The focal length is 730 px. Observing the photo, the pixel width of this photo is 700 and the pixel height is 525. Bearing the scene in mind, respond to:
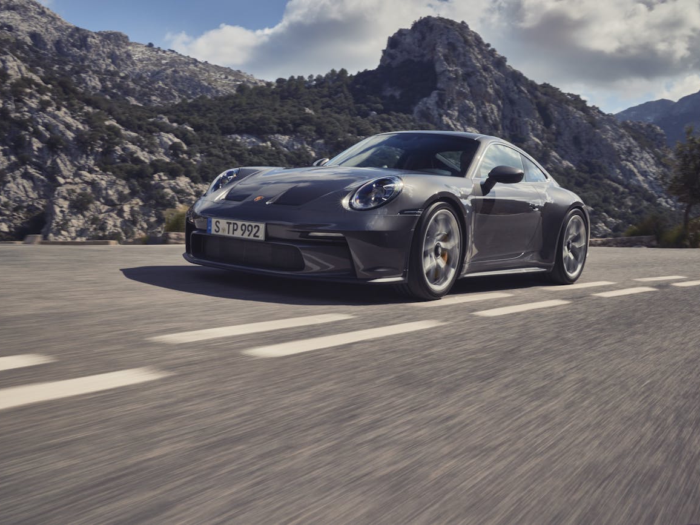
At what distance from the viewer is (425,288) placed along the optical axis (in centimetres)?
502

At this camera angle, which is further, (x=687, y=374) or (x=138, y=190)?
(x=138, y=190)

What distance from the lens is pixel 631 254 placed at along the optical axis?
1251cm

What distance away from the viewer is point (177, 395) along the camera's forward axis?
240 cm

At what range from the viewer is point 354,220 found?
472cm

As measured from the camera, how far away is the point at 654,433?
241 centimetres

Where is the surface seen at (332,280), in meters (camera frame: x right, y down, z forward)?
(-0.12, 0.12, 4.77)

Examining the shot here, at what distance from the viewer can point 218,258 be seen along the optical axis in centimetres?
515

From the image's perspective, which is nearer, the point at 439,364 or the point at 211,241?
the point at 439,364

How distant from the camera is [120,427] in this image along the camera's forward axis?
6.67ft

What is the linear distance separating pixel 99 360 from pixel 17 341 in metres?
0.49

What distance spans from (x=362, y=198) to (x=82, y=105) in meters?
64.3

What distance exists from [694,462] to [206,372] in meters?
1.66

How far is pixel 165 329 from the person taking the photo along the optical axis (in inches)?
137

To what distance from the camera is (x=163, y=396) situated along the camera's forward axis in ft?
7.80

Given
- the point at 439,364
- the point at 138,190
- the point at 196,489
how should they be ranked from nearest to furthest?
the point at 196,489 → the point at 439,364 → the point at 138,190

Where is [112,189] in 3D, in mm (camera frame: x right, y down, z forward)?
(-16526, -5053, 50856)

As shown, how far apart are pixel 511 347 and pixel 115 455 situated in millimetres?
2330

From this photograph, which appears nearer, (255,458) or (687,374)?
(255,458)

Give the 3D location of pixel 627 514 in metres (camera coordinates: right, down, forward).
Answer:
(0.65, 0.59, 1.71)

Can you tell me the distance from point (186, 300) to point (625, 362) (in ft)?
8.20

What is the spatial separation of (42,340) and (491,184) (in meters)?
3.66

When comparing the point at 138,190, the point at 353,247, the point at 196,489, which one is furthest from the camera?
the point at 138,190
